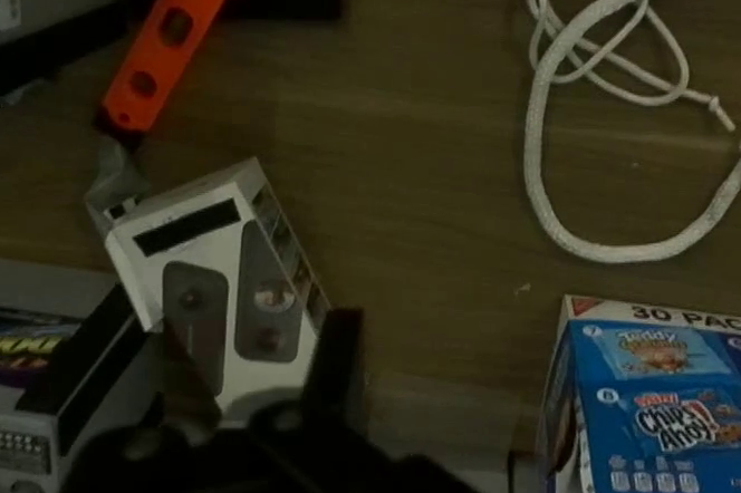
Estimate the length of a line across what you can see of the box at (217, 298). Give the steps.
Physical size ≈ 13.7 cm
Edges: (157, 329), (303, 256)
Size in the image = sqrt((303 - 157)^2 + (329 - 256)^2) = 163 px
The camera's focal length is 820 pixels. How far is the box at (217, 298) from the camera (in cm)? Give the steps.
Distance = focal length * physical size / size in the image = 820 * 13.7 / 163 = 68.9 cm
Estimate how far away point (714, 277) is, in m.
0.688
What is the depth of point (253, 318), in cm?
66.1
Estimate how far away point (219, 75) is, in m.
0.649
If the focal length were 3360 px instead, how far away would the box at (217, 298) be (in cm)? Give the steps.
Distance = focal length * physical size / size in the image = 3360 * 13.7 / 163 = 282.4 cm
